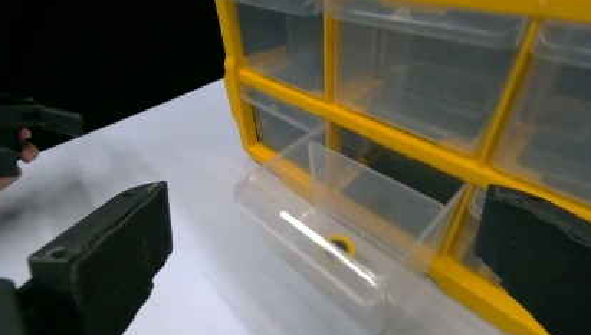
Estimate the distance between the camera and the drawer at (361, 204).
[A] 0.252 metres [B] 0.414 metres
Answer: [A]
The surface at (414, 75) is how far from the camera?
[A] 0.061 metres [B] 0.195 metres [C] 0.350 metres [D] 0.109 metres
Answer: [B]
Tell me by how much the surface at (124, 186) is farther from the camera than the surface at (350, 322).
[A] 0.148 metres [B] 0.252 metres [C] 0.428 metres [D] 0.087 metres
Answer: [A]
Depth of the surface at (416, 112) from the viewer?
[A] 0.206 metres [B] 0.121 metres
Answer: [A]
Say the depth of the surface at (442, 324).
[A] 0.139 metres [B] 0.233 metres
Answer: [B]
